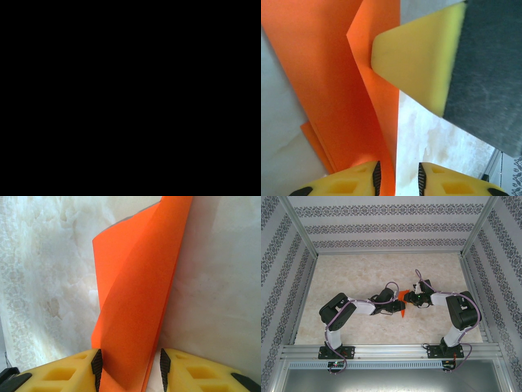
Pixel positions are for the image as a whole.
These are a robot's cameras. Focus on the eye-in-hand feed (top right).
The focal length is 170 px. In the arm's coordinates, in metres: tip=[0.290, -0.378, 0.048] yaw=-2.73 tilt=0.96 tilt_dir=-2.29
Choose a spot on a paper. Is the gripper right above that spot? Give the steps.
Paper: pixel (326, 79)
Spot straight below the gripper: (363, 156)
Offset right in the image ~ -0.024 m
Offset up in the image ~ 0.048 m
Image right, in the arm's axes = (cos(yaw), sin(yaw)) = (cos(-2.73), sin(-2.73)) = (-0.916, -0.400)
Image up, in the arm's axes = (-sin(yaw), cos(yaw)) = (0.400, -0.916)
Move = offset right * image right + offset up * image up = -0.024 * (-0.916, -0.400) + 0.048 * (0.400, -0.916) = (0.041, -0.034) m
Goal = tip + move = (0.290, -0.378) + (0.041, -0.034) = (0.331, -0.412) m
Distance to move = sqrt(0.041**2 + (-0.034)**2) = 0.053 m
Lined up (within 0.02 m)? 0.053 >= 0.02, so no
